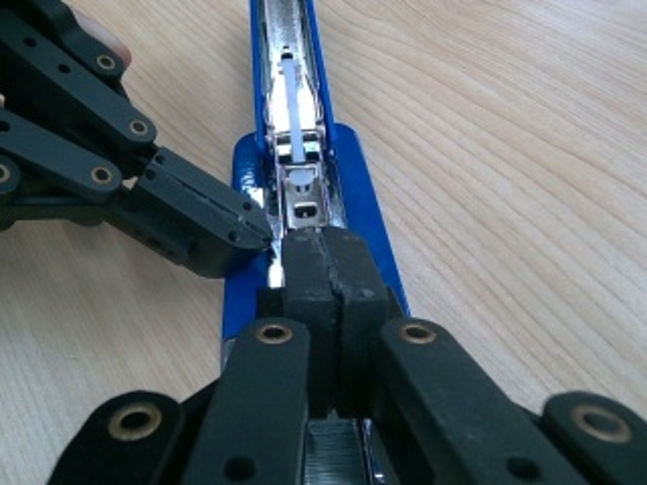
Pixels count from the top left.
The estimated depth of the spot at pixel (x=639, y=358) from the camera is 13.5 centimeters.
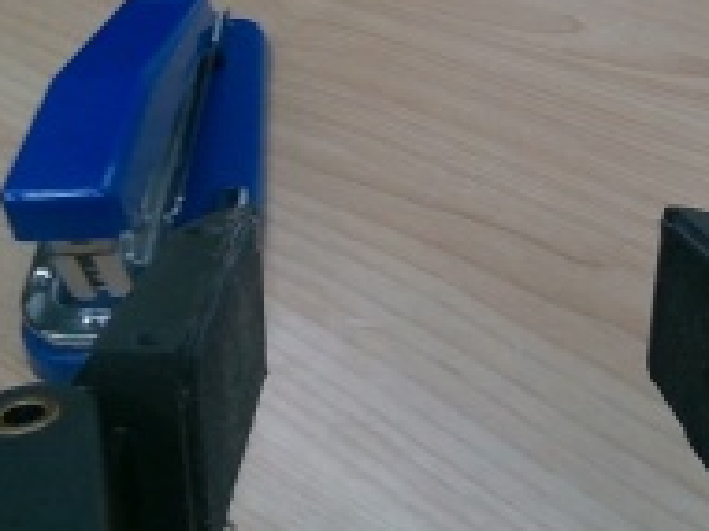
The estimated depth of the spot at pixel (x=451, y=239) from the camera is 22.2 centimeters.
